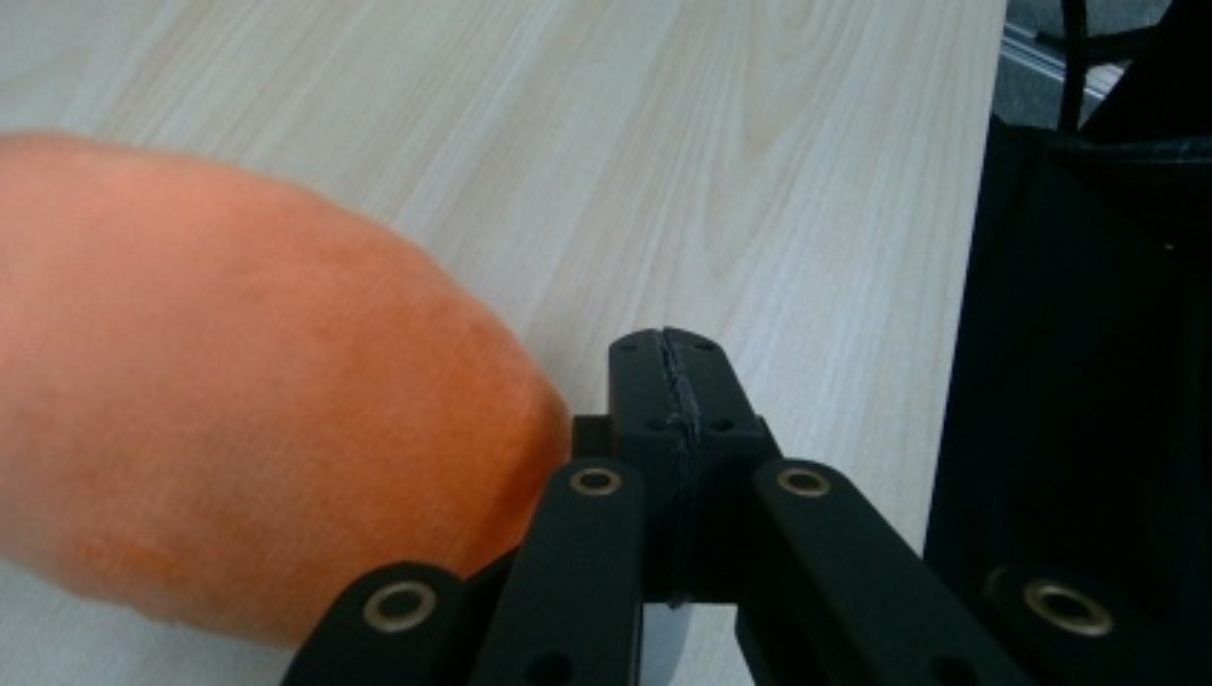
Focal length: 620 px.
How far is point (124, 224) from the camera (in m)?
0.092
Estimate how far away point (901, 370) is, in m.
0.164
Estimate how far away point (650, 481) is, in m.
0.081
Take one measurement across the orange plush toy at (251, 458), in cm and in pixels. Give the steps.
True span ≈ 7.0 cm
Opposite edges: (217, 630), (304, 193)
Span in pixels = √((304 − 217)² + (630 − 193)²) = 446 px
